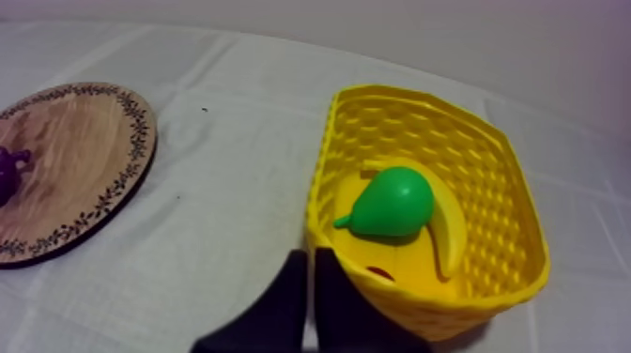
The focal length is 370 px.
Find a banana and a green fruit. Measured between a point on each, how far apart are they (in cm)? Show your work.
Banana: at (448, 225), depth ≈ 32.9 cm
Green fruit: at (392, 207), depth ≈ 31.5 cm
Difference across the image ≈ 6.0 cm
Depth difference = 32.9 - 31.5 = 1.4 cm
Total distance = √(difference across the image² + depth difference²) = √(6.0² + 1.4²) = 6.2 cm
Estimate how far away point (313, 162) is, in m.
0.408
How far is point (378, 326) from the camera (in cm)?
7.3
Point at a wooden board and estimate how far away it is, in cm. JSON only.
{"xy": [84, 123], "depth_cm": 39.0}
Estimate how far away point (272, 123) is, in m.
0.448
